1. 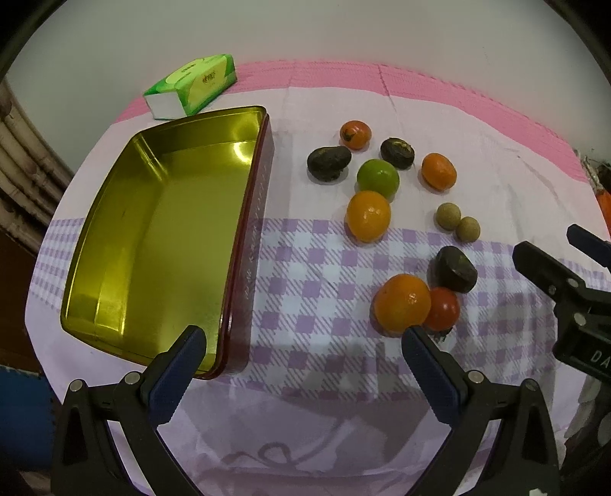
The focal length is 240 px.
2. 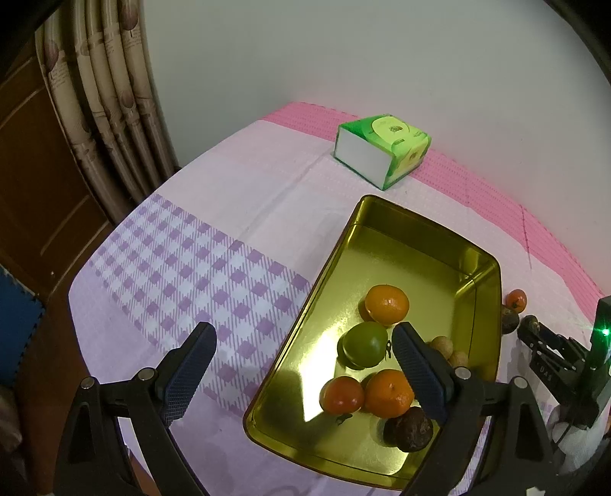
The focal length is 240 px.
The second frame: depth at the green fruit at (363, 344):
6 in
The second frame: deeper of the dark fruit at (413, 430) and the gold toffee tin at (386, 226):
The gold toffee tin
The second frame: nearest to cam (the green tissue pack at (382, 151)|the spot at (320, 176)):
The green tissue pack at (382, 151)
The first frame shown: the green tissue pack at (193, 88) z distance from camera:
10 in
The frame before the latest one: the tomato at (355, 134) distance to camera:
8 in
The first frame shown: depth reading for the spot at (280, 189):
8 in
